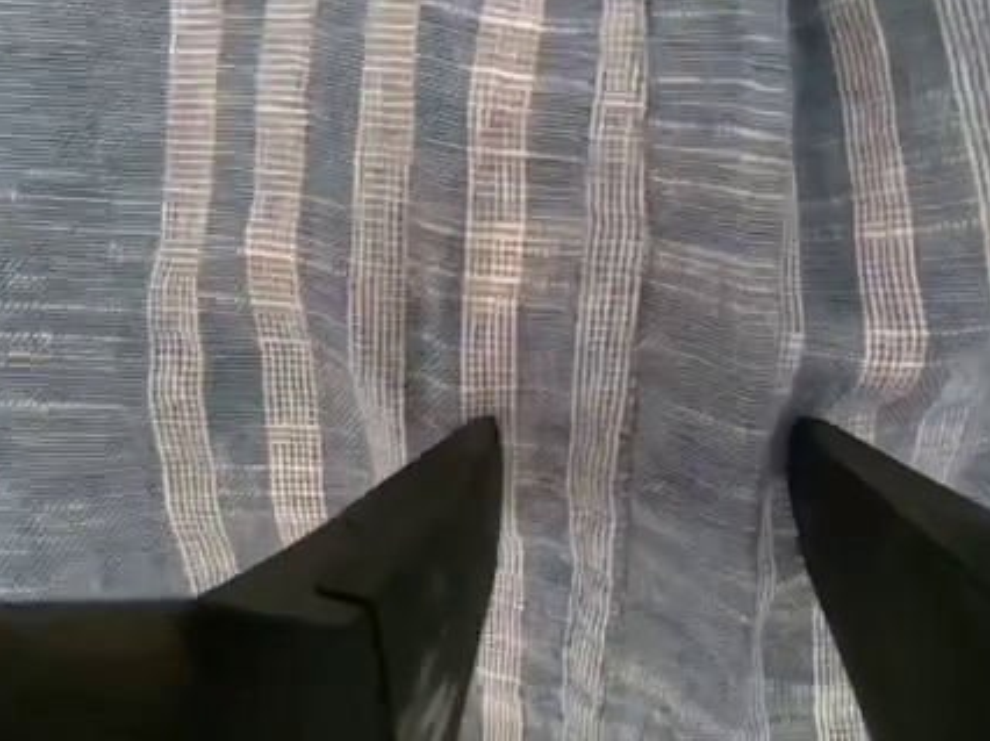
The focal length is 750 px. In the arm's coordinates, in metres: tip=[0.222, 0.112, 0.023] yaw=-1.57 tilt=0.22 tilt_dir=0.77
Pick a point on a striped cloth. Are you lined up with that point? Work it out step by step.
Striped cloth: at (314, 180)
Going straight down, the gripper lands at: (648, 449)
Offset right in the picture ≈ -0.049 m
Offset up in the picture ≈ 0.038 m
Picture right, in the arm's axes = (cos(yaw), sin(yaw)) = (cos(-1.57), sin(-1.57)) = (0.001, -1.000)
Picture up, in the arm's axes = (-sin(yaw), cos(yaw)) = (1.000, 0.001)
Move = offset right × picture right + offset up × picture up = -0.049 × (0.001, -1.000) + 0.038 × (1.000, 0.001) = (0.038, 0.049) m
Target = tip + move = (0.222, 0.112) + (0.038, 0.049) = (0.260, 0.161) m
Length of the move = √(0.038² + 0.049²) = 0.062 m
Lined up (within 0.02 m)? 0.062 ≥ 0.02, so no
